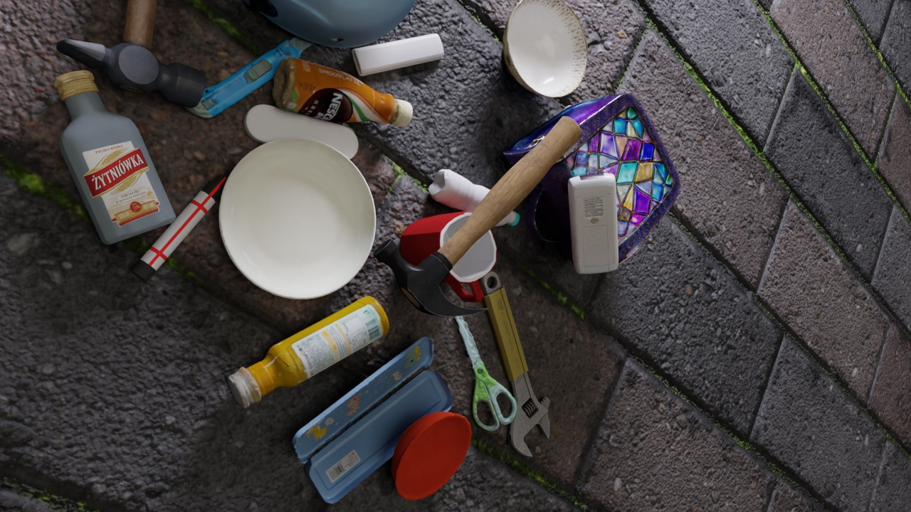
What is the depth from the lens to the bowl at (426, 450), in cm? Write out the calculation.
Opposite edges: (466, 417), (395, 488)
Actual span across the line of sight: about 12.5 cm
Span in pixels = sqrt((466 - 395)^2 + (488 - 417)^2) = 100 px
Focal length: about 650 px
Depth = focal length * actual span / span in pixels = 650 * 12.5 / 100 = 81.2 cm
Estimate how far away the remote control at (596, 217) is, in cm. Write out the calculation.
Opposite edges: (591, 175), (597, 273)
Actual span across the line of sight: about 13.0 cm
Span in pixels = sqrt((597 - 591)^2 + (273 - 175)^2) = 98 px
Depth = focal length * actual span / span in pixels = 650 * 13.0 / 98 = 86.2 cm
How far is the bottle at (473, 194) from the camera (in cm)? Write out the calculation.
Opposite edges: (433, 180), (518, 222)
Actual span across the line of sight: about 12.8 cm
Span in pixels = sqrt((518 - 433)^2 + (222 - 180)^2) = 95 px
Depth = focal length * actual span / span in pixels = 650 * 12.8 / 95 = 87.6 cm
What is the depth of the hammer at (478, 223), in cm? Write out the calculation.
Opposite edges: (382, 263), (578, 125)
Actual span across the line of sight: about 28.3 cm
Span in pixels = sqrt((578 - 382)^2 + (263 - 125)^2) = 240 px
Depth = focal length * actual span / span in pixels = 650 * 28.3 / 240 = 76.6 cm
